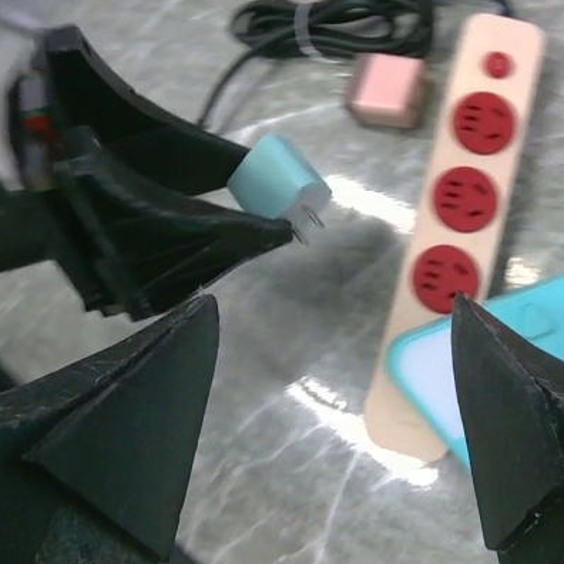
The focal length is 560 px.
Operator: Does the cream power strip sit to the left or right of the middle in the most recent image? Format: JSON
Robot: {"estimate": "right"}
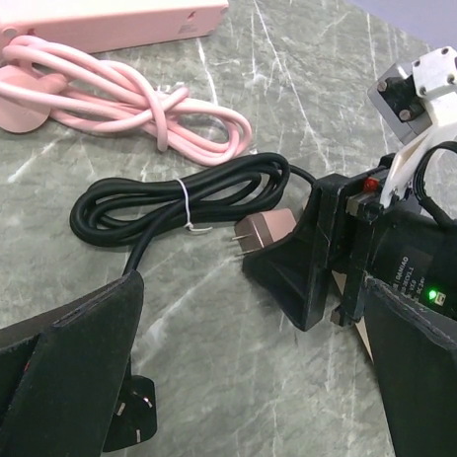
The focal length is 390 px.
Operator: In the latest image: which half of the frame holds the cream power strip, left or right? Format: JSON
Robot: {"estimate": "left"}
